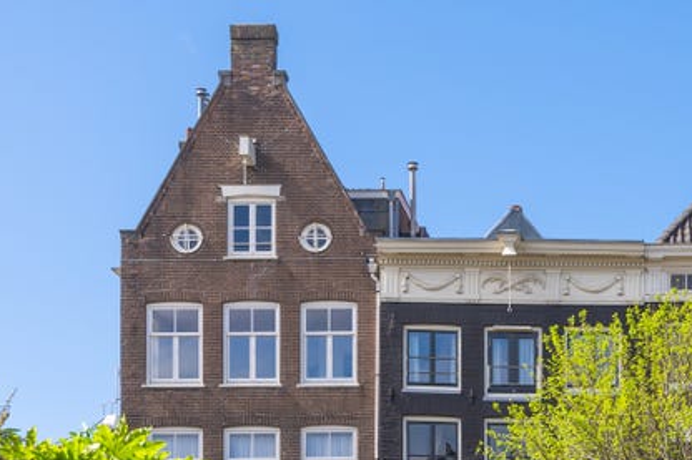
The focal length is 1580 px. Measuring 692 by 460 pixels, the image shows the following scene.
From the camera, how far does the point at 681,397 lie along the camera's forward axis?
1237 inches

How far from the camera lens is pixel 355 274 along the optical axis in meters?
36.2

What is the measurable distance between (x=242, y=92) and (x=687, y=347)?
11.9 m

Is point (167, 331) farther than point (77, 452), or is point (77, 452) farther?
point (167, 331)

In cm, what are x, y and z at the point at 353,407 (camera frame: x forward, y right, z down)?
(3545, 17, 400)

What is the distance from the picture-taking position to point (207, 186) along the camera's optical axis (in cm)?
3640

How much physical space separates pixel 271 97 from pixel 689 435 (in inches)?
488

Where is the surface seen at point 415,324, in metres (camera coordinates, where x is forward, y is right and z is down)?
(35.58, 1.55, 2.13)

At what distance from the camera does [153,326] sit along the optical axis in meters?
35.6

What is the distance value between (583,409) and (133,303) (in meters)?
10.6

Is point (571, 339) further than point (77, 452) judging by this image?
Yes

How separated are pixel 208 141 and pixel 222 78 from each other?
4.97ft

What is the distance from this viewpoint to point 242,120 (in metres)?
36.7

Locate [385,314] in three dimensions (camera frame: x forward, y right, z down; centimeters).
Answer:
(3560, 88, 191)

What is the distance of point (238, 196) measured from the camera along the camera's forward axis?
36228mm

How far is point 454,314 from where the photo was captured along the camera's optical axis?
35680 mm

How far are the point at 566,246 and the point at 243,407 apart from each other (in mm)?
8081

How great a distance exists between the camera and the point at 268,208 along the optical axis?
3640 cm

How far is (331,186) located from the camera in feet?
120

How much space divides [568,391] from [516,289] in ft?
12.8
